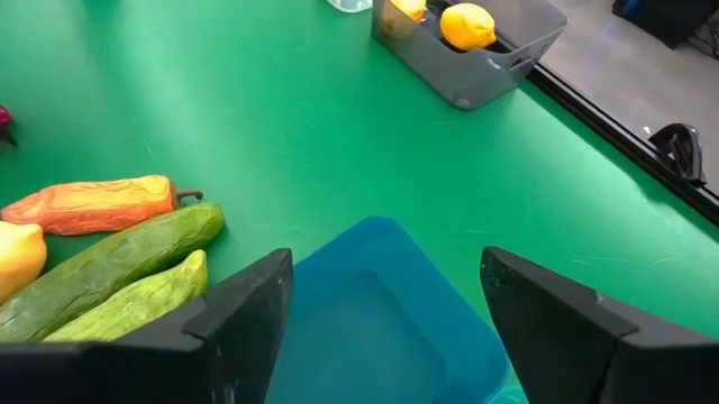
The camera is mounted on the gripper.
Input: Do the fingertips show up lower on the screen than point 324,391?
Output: no
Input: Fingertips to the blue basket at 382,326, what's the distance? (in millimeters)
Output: 189 mm
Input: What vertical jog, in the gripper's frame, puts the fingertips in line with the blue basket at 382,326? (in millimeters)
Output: down: 133 mm
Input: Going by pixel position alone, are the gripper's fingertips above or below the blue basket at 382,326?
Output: above
